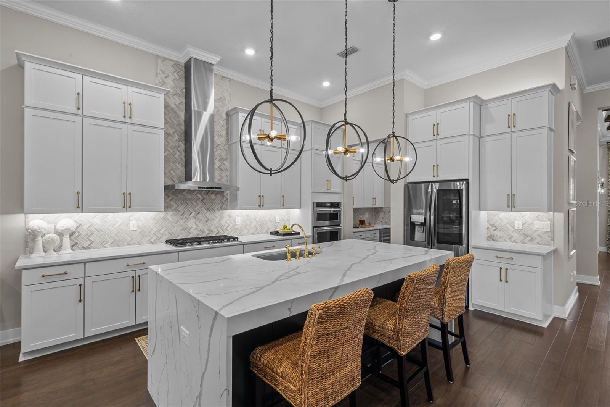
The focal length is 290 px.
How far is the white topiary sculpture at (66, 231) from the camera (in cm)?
319.9
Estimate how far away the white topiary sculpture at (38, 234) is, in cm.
303.3
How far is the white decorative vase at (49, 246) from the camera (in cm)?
306.1
